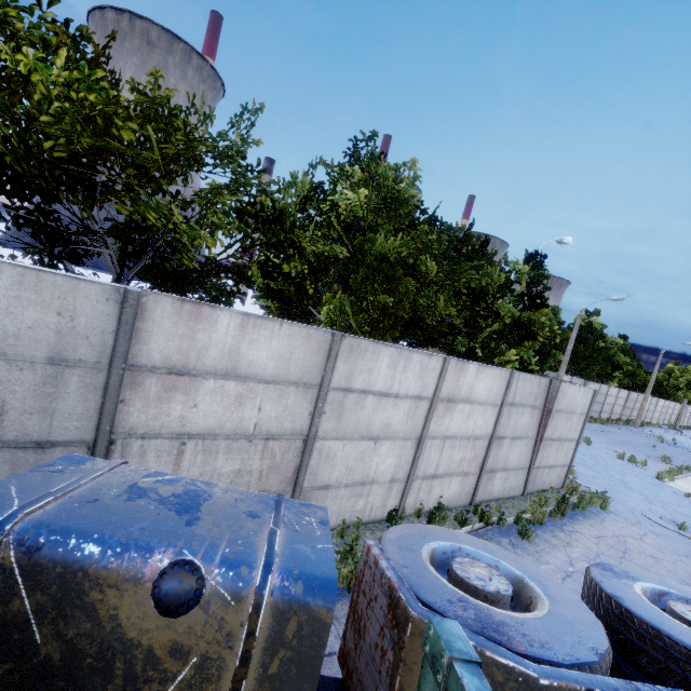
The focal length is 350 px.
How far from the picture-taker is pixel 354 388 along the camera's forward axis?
6.07 meters

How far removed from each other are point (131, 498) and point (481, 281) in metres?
11.9

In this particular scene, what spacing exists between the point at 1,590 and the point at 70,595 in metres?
0.21

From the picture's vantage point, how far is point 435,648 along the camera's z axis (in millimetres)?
925

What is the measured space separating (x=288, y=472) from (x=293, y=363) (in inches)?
74.6

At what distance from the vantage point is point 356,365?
5.97 m

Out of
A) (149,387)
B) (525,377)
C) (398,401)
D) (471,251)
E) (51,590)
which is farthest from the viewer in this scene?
(471,251)

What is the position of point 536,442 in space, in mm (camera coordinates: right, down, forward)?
(5886, 2985, 10672)

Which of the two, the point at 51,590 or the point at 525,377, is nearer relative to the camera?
the point at 51,590

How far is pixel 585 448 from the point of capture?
20.3m

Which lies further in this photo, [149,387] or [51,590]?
[149,387]

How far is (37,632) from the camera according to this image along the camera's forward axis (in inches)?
43.1

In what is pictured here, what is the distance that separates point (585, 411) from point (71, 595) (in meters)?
14.3

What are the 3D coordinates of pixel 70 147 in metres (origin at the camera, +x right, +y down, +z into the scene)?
(-3.64, -2.63, 4.58)

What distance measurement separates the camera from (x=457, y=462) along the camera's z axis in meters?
8.41

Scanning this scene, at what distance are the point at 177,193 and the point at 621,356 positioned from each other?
49.9 m

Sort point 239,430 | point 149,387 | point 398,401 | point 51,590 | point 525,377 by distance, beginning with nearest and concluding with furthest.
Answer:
point 51,590, point 149,387, point 239,430, point 398,401, point 525,377

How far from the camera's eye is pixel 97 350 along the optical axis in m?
3.85

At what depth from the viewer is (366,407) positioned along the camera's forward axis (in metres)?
6.33

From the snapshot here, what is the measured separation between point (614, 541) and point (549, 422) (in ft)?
11.0

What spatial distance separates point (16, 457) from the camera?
12.2 feet

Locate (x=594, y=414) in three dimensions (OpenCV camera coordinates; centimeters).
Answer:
(2526, 696, 3506)
